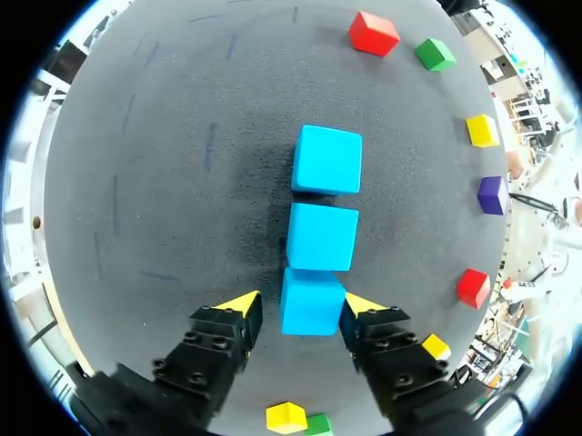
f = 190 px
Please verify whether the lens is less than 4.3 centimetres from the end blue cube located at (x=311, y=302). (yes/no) No
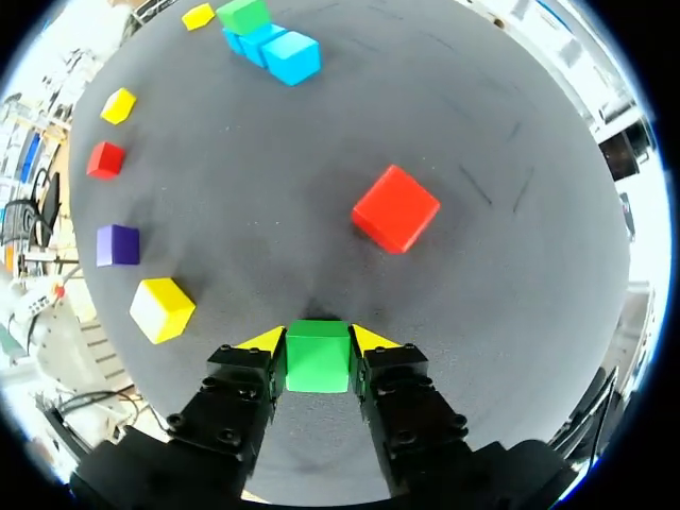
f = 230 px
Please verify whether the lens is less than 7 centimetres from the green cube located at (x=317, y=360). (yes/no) No
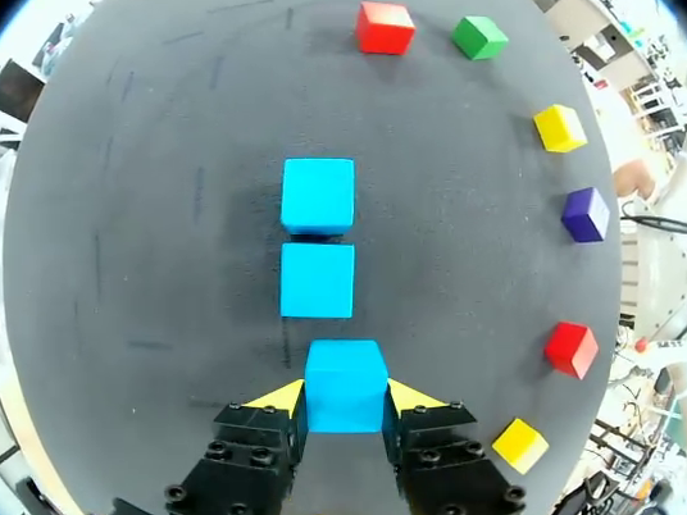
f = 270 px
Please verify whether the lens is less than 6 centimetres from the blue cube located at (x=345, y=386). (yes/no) No
